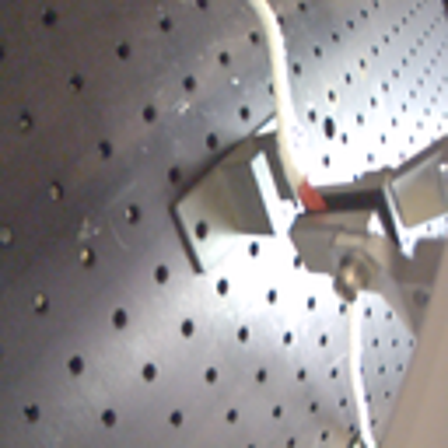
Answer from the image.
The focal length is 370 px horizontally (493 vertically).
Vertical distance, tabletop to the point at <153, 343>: 0.000 m
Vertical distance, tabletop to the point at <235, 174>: 0.015 m
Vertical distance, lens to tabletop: 0.154 m
